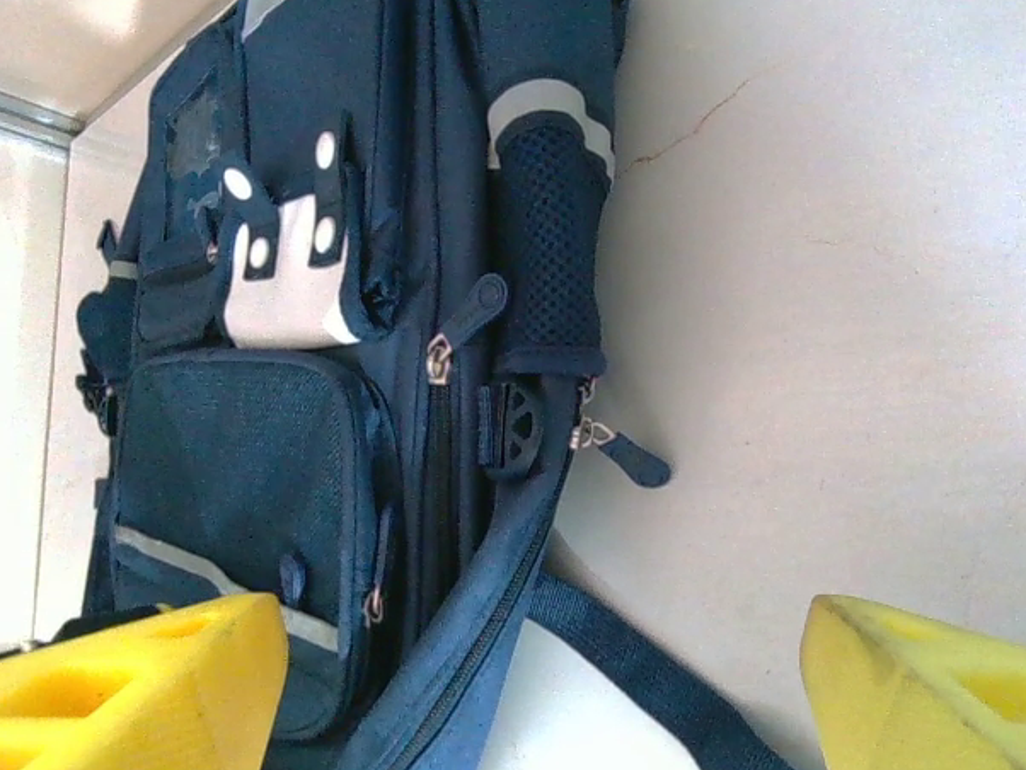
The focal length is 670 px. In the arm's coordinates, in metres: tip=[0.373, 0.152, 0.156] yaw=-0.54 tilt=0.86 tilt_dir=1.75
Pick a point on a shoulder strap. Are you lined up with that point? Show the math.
Shoulder strap: at (737, 764)
Spot straight below the gripper: (824, 550)
Gap right in the image ≈ -0.028 m
Gap up in the image ≈ -0.067 m
Image right, in the arm's axes = (cos(yaw), sin(yaw)) = (cos(-0.54), sin(-0.54)) = (0.858, -0.514)
Image up, in the arm's axes = (-sin(yaw), cos(yaw)) = (0.514, 0.858)
Move = gap right × image right + gap up × image up = -0.028 × (0.858, -0.514) + (-0.067) × (0.514, 0.858) = (-0.058, -0.043) m
Target = tip + move = (0.373, 0.152) + (-0.058, -0.043) = (0.315, 0.109) m
Length of the move = √((-0.058)² + (-0.043)²) = 0.072 m
Lined up (within 0.02 m)? 0.072 ≥ 0.02, so no
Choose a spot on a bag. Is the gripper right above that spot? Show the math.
Bag: at (343, 356)
Spot straight below the gripper: (824, 550)
Gap right in the image ≈ -0.145 m
Gap up in the image ≈ 0.067 m
Image right, in the arm's axes = (cos(yaw), sin(yaw)) = (cos(-0.54), sin(-0.54)) = (0.858, -0.514)
Image up, in the arm's axes = (-sin(yaw), cos(yaw)) = (0.514, 0.858)
Move = gap right × image right + gap up × image up = -0.145 × (0.858, -0.514) + 0.067 × (0.514, 0.858) = (-0.090, 0.132) m
Target = tip + move = (0.373, 0.152) + (-0.090, 0.132) = (0.283, 0.284) m
Length of the move = √((-0.090)² + 0.132²) = 0.160 m
Lined up (within 0.02 m)? 0.160 ≥ 0.02, so no
